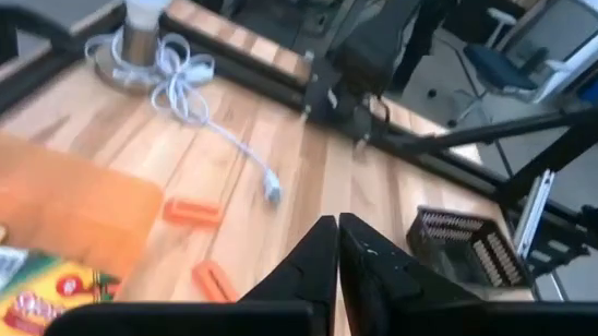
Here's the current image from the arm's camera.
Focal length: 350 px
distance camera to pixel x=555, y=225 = 66.9 cm.
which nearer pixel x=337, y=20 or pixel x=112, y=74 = Pixel x=112, y=74.
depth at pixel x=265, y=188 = 45.0 cm.
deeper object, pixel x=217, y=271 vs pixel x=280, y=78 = Pixel x=280, y=78.
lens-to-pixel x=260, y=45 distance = 68.9 cm.
